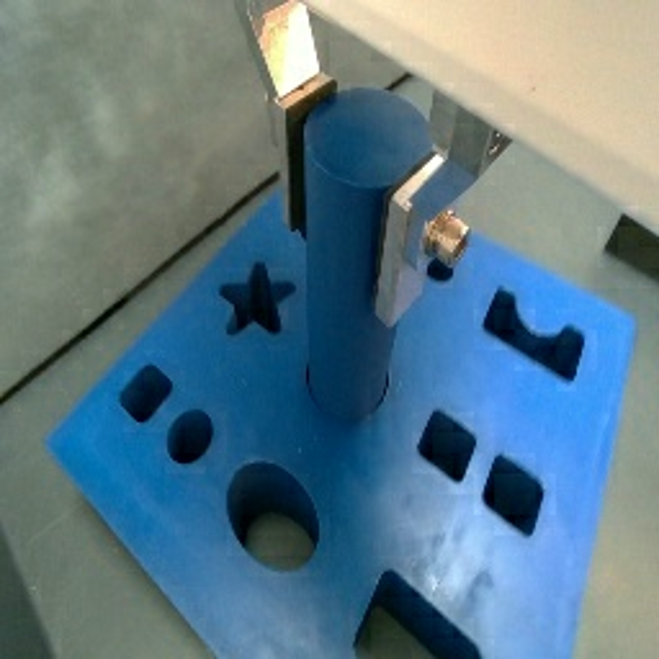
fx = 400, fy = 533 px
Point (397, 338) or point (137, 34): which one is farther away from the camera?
point (137, 34)
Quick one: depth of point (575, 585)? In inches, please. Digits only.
6
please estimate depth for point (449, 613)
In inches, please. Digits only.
6
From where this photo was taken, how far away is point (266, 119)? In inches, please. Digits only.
15
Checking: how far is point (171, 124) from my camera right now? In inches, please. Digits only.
13
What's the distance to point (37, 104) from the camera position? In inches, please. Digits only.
11
